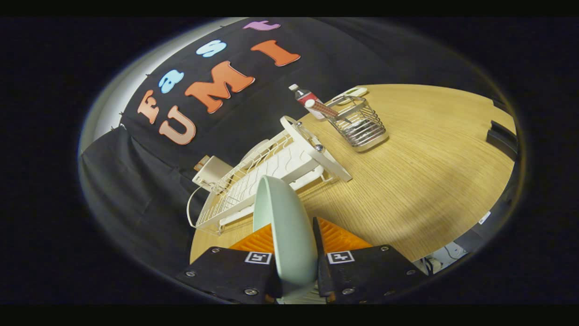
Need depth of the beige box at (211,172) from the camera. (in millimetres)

627 millimetres

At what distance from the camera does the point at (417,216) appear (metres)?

0.11 metres

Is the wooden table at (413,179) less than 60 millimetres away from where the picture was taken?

no

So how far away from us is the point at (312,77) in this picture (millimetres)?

633 millimetres

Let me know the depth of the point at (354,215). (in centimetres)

16 centimetres

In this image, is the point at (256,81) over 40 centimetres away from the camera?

yes

